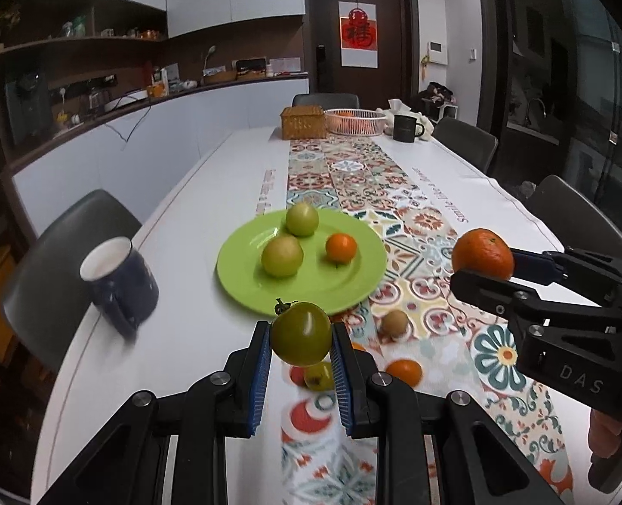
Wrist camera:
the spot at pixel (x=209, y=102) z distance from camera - 165 centimetres.
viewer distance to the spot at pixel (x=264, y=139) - 91 centimetres.
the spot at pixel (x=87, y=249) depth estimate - 35 centimetres.
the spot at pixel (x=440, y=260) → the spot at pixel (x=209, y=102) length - 197 centimetres.
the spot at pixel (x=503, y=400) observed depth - 18 centimetres.
